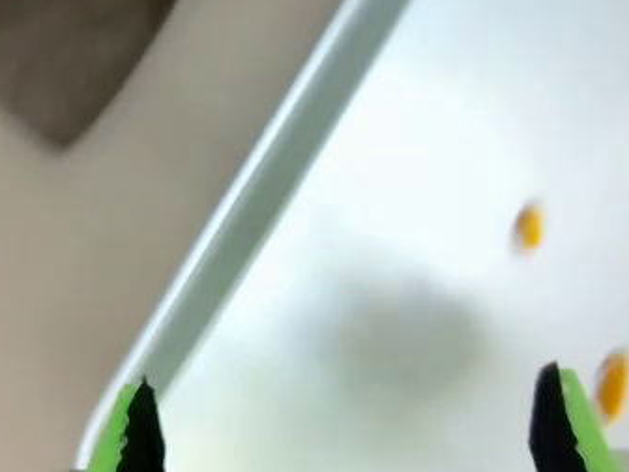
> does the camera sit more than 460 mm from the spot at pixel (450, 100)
nope
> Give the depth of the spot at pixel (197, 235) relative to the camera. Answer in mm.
Close to 237 mm.
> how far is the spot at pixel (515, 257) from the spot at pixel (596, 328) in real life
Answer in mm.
It's about 42 mm.
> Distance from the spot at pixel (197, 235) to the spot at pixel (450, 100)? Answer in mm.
I get 101 mm.
